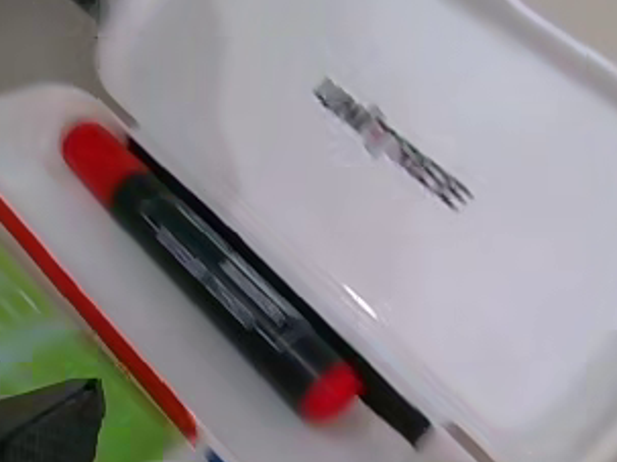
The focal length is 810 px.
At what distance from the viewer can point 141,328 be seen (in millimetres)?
230

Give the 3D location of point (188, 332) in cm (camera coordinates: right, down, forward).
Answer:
(-3.5, 3.0, 23.3)

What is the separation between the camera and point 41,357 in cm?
19.2

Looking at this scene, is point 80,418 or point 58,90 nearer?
point 80,418

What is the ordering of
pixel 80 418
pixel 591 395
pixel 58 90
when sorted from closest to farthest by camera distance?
pixel 80 418 → pixel 591 395 → pixel 58 90

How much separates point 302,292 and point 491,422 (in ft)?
0.219

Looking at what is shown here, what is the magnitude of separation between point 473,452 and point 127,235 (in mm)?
122

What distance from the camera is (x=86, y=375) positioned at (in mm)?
193

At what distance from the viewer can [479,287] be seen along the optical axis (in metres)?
0.213

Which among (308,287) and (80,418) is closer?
(80,418)

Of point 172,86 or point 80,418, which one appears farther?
point 172,86

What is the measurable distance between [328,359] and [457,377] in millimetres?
36

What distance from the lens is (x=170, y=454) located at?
203 mm

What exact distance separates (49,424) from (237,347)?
0.140m

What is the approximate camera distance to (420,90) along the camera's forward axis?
0.722 feet

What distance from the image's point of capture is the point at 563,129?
20.0cm

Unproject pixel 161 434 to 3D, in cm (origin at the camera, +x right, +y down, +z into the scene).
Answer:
(-3.7, 5.1, 19.9)

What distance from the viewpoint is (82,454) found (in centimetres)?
9.3

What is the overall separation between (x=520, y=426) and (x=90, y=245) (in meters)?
0.136

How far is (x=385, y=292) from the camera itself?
0.746ft

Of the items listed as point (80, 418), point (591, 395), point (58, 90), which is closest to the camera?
point (80, 418)

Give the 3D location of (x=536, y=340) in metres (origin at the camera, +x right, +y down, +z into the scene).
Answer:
(0.059, 0.029, 0.205)
